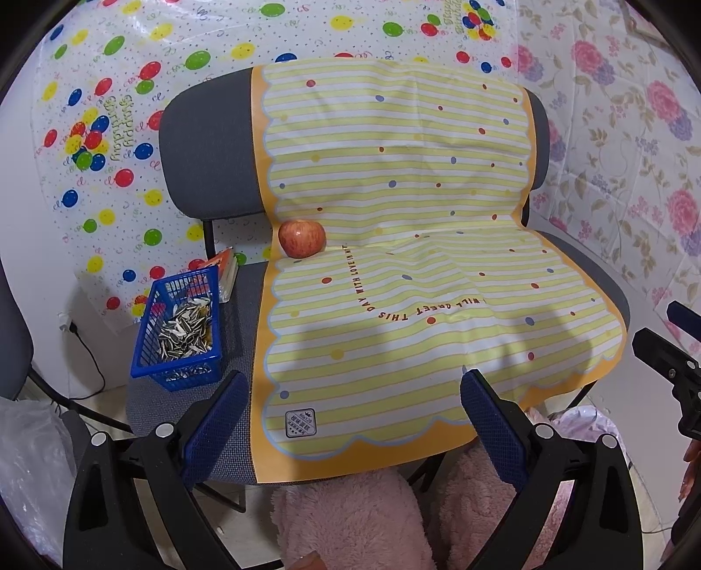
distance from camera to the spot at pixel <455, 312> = 0.305 metres
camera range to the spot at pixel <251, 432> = 0.222 metres
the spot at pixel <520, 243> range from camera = 0.474 metres
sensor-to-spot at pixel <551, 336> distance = 0.283 metres
